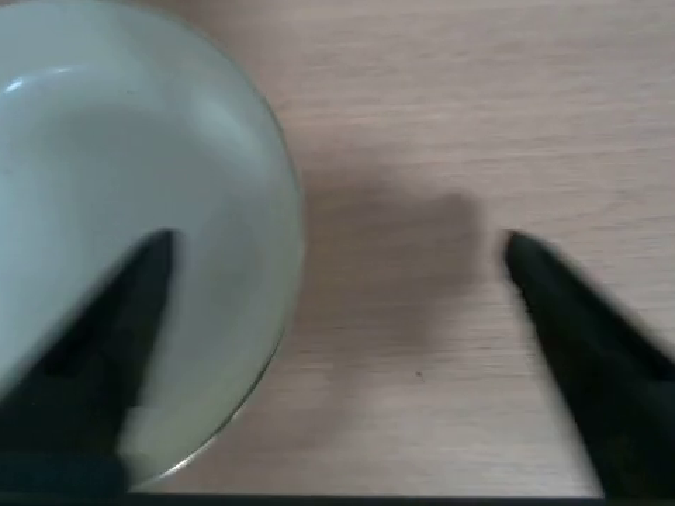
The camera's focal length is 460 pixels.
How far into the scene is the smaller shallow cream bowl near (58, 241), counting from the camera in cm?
16.5
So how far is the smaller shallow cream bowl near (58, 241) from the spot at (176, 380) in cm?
6.9
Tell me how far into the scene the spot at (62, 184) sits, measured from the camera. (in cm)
16.4
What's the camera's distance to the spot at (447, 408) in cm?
16.0
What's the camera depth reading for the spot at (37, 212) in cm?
16.4
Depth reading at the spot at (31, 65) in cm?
15.7
